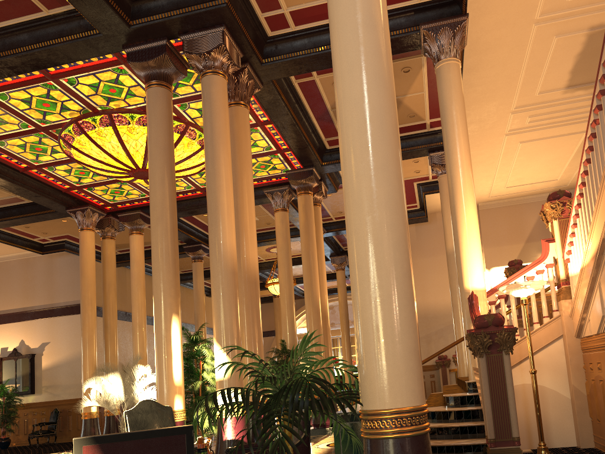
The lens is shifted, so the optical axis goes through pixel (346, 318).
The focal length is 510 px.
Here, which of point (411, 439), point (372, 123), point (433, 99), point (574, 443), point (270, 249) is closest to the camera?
point (411, 439)

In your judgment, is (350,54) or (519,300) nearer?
(350,54)

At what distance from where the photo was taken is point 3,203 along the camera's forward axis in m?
12.7

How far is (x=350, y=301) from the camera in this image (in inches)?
1127

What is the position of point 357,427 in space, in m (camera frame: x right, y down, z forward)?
(0.11, 0.78, 3.67)

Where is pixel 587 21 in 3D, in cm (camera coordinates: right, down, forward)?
(378, -467, 807)

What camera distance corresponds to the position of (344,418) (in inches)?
145

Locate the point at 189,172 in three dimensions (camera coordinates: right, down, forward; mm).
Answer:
(-3311, -3121, 10969)

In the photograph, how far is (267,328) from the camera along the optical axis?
2949 cm

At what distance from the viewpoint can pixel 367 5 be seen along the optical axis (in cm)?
288

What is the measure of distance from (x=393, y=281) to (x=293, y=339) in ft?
31.6

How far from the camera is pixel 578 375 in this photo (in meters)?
6.38

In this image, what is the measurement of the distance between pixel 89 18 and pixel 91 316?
7549 millimetres

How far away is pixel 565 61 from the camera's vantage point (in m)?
9.10

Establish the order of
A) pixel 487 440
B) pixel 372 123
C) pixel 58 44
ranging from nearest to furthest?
pixel 372 123 < pixel 487 440 < pixel 58 44

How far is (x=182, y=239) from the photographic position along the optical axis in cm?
1588

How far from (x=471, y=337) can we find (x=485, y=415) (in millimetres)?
761

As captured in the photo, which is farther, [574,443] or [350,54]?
[574,443]

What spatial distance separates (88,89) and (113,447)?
766 centimetres

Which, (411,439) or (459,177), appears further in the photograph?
(459,177)

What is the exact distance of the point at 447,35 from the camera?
280 inches

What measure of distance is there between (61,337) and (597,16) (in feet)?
53.8

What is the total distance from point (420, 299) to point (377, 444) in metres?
14.4
